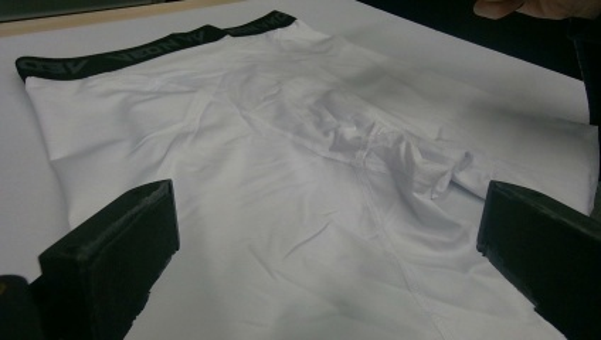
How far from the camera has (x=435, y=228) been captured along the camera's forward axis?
0.20 meters

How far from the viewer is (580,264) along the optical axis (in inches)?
2.42

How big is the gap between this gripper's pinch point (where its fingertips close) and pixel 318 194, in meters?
0.10

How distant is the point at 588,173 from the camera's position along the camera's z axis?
0.28 m

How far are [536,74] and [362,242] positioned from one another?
0.45m

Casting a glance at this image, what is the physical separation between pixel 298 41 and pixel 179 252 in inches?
12.64

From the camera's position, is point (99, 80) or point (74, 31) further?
point (74, 31)

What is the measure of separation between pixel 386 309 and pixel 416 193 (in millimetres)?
76

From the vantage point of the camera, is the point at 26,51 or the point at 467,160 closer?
the point at 467,160

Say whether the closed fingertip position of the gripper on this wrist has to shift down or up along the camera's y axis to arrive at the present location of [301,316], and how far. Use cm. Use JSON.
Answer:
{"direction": "down", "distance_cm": 6.4}

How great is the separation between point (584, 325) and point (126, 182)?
210 mm

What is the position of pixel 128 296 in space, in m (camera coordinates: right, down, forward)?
(-0.034, 0.025, 0.061)

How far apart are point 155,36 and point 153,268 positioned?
360 millimetres

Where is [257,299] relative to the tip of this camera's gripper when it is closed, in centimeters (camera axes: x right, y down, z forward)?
(-3.1, 5.7, 3.8)

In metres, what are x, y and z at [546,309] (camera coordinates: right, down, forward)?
(0.056, 0.032, 0.069)

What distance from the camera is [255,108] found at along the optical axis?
0.886 ft

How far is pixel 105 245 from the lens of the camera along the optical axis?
5.4cm

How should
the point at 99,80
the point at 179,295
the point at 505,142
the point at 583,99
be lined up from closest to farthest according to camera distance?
1. the point at 179,295
2. the point at 99,80
3. the point at 505,142
4. the point at 583,99

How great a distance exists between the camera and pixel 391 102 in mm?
320

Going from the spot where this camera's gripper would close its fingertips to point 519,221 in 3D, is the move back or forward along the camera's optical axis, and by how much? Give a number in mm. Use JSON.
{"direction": "back", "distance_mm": 39}

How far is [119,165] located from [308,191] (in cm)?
12.5

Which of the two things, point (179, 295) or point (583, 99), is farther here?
point (583, 99)

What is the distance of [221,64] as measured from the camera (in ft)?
1.05

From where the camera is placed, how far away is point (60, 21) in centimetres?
39.2

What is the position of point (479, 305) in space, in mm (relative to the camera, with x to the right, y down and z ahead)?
(98, 74, 167)

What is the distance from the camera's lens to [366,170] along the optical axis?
0.22m

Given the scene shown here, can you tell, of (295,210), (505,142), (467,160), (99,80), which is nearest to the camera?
(295,210)
